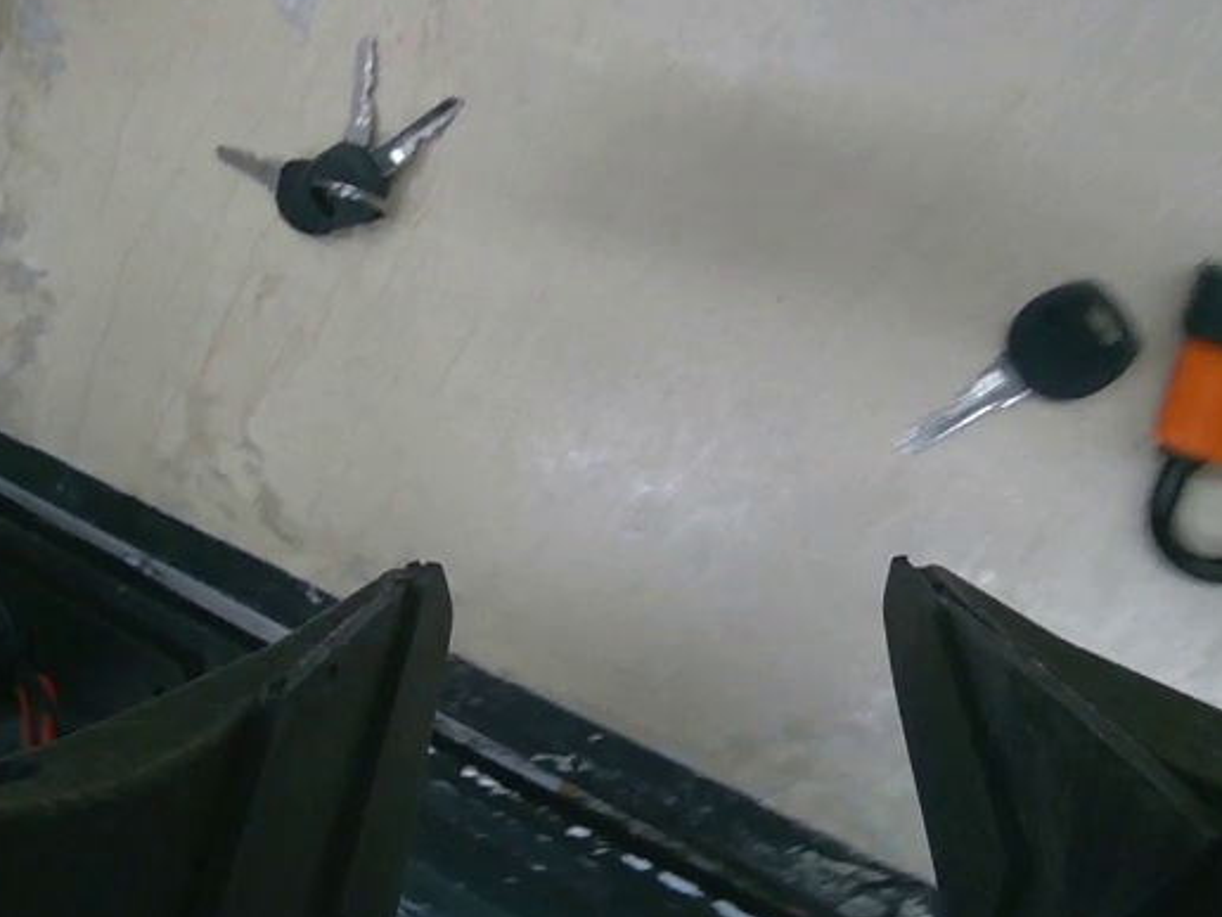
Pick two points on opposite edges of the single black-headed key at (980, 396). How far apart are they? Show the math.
Real size ≈ 6.3 cm
Endpoints: (900, 444), (1122, 311)
Size in pixels = sqrt((1122 - 900)^2 + (444 - 311)^2) = 259 px
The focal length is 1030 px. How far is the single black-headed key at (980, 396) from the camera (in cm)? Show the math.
Depth = focal length * real size / size in pixels = 1030 * 6.3 / 259 = 25.1 cm
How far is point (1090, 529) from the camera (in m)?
0.26
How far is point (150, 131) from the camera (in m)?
0.34
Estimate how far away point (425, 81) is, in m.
0.30
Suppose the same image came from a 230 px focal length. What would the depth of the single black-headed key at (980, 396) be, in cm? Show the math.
Depth = focal length * real size / size in pixels = 230 * 6.3 / 259 = 5.6 cm
